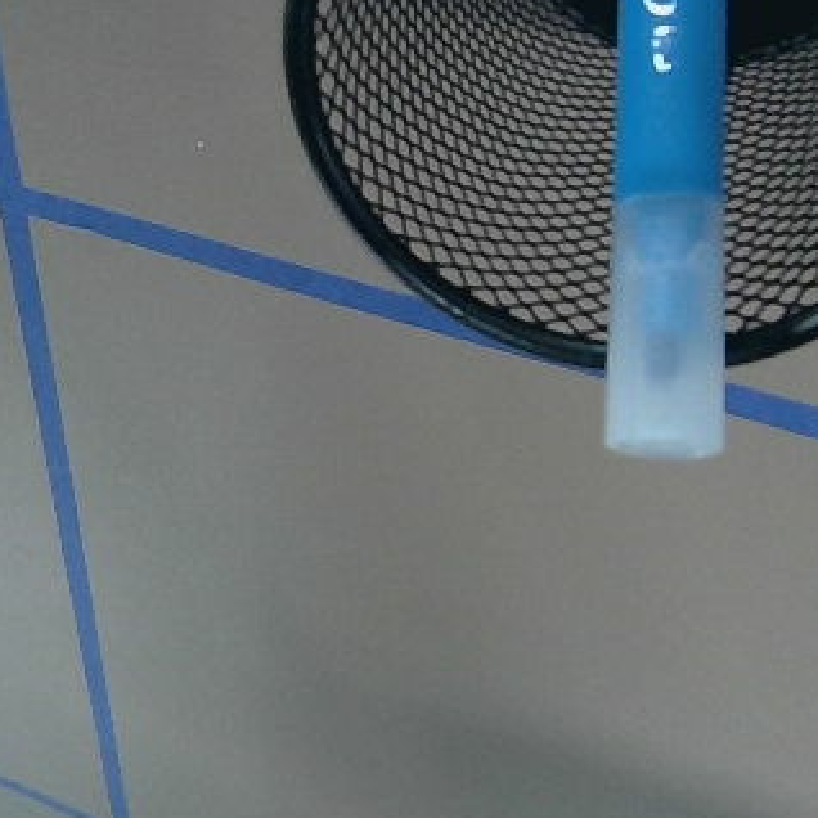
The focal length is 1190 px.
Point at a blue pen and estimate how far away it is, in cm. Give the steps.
Location: (667, 415)
Opposite edges: (619, 116), (725, 117)
Span in pixels = √((725 - 619)² + (117 - 116)²) = 106 px
Real span ≈ 1.5 cm
Depth = focal length × real span / span in pixels = 1190 × 1.5 / 106 = 16.8 cm
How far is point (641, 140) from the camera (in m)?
0.176
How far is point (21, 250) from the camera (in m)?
0.372
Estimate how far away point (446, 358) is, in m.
0.330
